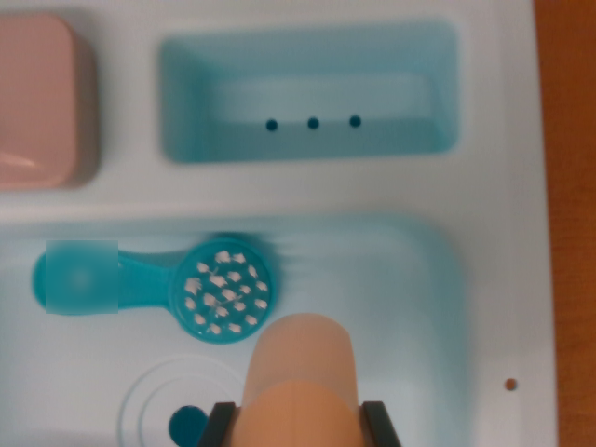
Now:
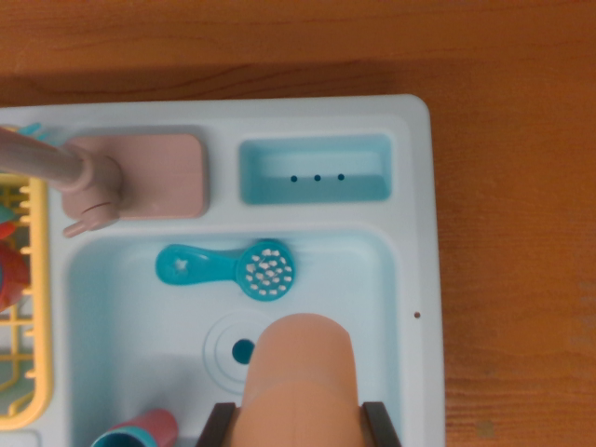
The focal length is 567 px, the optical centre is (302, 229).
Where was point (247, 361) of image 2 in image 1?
[192, 446]
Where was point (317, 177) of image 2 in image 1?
[312, 122]
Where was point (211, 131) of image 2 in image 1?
[103, 18]
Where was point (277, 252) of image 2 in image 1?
[240, 257]
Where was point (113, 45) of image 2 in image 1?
out of view
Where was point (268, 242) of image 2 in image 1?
[227, 239]
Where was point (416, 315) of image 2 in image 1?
[510, 385]
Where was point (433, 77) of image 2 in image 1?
out of view
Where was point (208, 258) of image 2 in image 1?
[123, 267]
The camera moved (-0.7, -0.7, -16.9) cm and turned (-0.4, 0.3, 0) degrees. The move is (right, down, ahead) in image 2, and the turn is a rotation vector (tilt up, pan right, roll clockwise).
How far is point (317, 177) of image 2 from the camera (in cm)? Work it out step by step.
Same point in image 1: (312, 122)
Lens distortion: small
Corrected for the turn = (312, 122) rotated by (0.4, -0.3, 0) degrees = (309, 118)
Parallax in y = 118 − 177 = -59 px
Pixels from centre = 118 − 229 = -111 px
Depth = (focal length × move down − pixels from centre × move ahead) / parallax = (567 × (-0.7) − (-111) × (-16.9)) / (-59) = (-396.9 − 1875.9) / (-59) = -2272.8 / (-59) = 38.5 cm
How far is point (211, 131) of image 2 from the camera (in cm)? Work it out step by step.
Same point in image 1: (103, 18)
Lens distortion: small
Corrected for the turn = (103, 18) rotated by (0.4, -0.3, 0) degrees = (99, 13)
Parallax in y = 13 − 131 = -118 px
Pixels from centre = 13 − 229 = -216 px
Depth = (focal length × move down − pixels from centre × move ahead) / parallax = (567 × (-0.7) − (-216) × (-16.9)) / (-118) = (-396.9 − 3650.4) / (-118) = -4047.3 / (-118) = 34.3 cm
